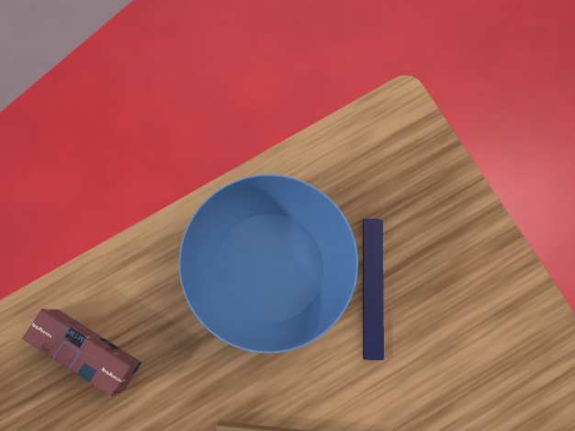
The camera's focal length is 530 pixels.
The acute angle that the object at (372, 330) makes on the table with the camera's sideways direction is 89 degrees.
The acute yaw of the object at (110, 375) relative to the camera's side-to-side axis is 31 degrees.
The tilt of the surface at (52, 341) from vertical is 90 degrees.
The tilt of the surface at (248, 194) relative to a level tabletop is 69 degrees.
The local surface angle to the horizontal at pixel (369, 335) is 0 degrees.
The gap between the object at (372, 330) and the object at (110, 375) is 6.1 inches.
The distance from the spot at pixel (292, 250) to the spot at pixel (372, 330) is 3.1 inches.
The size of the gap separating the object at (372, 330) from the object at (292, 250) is 1.0 inches.
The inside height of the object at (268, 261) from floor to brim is 1.8 inches.
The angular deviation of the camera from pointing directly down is 11 degrees.
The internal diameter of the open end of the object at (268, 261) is 4.3 inches.
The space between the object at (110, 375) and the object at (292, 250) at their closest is 2.2 inches.
